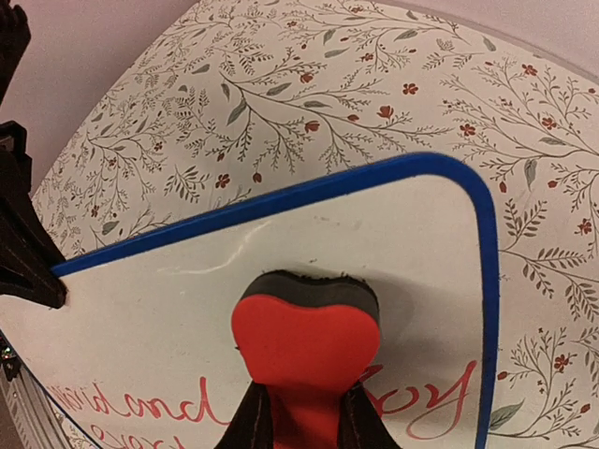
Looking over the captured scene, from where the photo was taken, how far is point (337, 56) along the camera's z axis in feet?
1.104

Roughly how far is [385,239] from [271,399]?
0.182 feet

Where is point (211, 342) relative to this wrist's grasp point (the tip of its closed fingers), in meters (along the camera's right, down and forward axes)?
(-0.034, -0.008, 0.015)

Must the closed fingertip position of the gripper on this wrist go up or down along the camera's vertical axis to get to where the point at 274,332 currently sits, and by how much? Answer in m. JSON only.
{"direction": "up", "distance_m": 0.024}

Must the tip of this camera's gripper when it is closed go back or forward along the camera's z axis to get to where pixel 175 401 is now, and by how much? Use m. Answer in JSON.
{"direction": "forward", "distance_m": 0.037}

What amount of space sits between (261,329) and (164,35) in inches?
24.97

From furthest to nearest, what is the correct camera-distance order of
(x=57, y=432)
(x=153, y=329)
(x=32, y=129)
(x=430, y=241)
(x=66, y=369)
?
1. (x=32, y=129)
2. (x=57, y=432)
3. (x=66, y=369)
4. (x=153, y=329)
5. (x=430, y=241)

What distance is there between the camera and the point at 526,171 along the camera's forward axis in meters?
0.227

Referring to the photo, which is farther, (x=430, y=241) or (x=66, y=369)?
(x=66, y=369)

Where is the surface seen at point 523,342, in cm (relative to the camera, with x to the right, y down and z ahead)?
(16.3, 8.8, 18.4)

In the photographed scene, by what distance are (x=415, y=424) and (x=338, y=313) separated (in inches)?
3.49

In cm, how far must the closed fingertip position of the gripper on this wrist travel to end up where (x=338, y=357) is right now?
2.6

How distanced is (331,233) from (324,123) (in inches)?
9.57

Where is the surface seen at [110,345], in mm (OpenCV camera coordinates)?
(-88, 57, 122)

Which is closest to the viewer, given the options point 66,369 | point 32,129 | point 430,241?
point 430,241

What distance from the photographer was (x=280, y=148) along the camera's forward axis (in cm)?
30.9

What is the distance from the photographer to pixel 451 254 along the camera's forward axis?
0.082 meters

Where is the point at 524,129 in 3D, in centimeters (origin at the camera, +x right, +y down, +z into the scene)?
(20.9, -8.7, 23.9)

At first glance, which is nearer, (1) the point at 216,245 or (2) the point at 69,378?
(1) the point at 216,245

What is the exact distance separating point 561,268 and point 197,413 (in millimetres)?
268

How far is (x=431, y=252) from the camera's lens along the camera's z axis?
8.2 centimetres

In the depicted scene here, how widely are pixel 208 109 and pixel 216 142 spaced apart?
0.200 feet

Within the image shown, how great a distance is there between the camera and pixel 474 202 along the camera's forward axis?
75mm

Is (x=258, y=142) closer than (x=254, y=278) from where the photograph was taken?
No

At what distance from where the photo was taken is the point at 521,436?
0.157 metres

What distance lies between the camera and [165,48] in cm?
47.9

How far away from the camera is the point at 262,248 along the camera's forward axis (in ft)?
0.294
